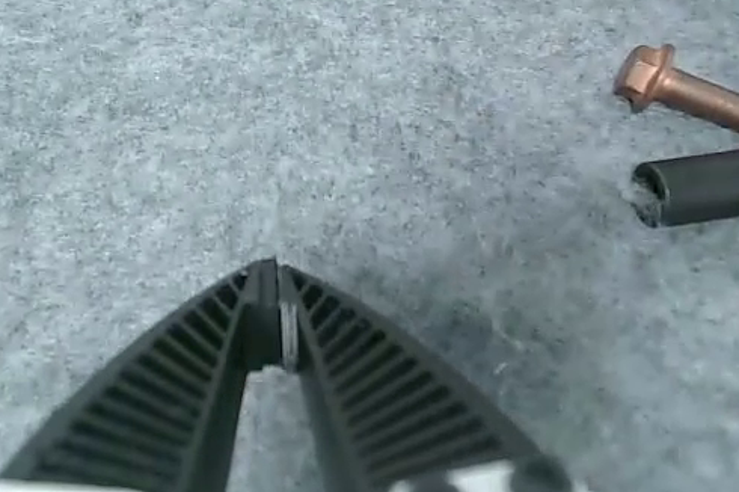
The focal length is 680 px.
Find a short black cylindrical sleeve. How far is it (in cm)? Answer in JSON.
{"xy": [720, 186], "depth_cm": 17.6}
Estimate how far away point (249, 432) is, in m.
0.164
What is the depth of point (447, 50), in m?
0.220
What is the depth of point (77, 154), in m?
0.203
